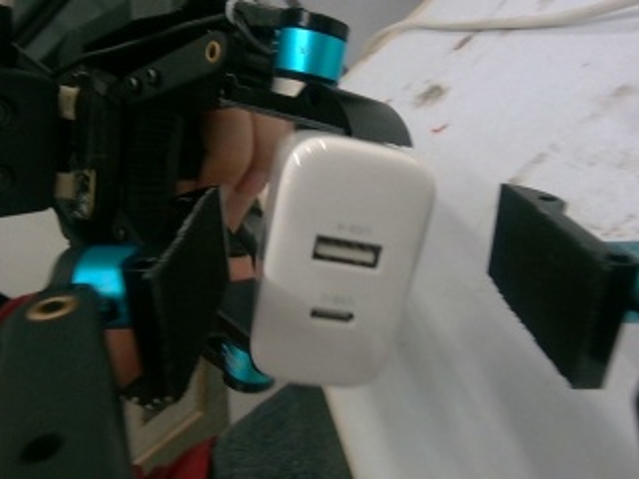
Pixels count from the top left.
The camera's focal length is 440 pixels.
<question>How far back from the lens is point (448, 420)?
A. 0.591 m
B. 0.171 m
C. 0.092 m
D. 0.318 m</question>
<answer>B</answer>
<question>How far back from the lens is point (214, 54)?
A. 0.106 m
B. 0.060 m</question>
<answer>A</answer>
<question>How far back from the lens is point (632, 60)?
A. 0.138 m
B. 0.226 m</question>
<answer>B</answer>
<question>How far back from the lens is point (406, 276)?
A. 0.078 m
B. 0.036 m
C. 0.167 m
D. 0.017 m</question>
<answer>A</answer>
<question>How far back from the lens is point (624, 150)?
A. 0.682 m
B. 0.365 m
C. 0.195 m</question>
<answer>C</answer>
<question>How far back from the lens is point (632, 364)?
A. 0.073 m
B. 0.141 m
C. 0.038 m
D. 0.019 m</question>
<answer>B</answer>
